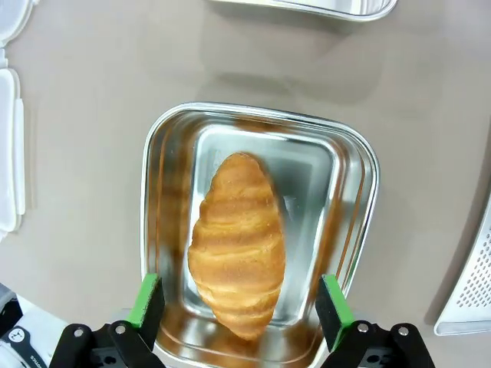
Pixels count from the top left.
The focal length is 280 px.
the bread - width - 63 mm.
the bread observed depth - 167 mm.
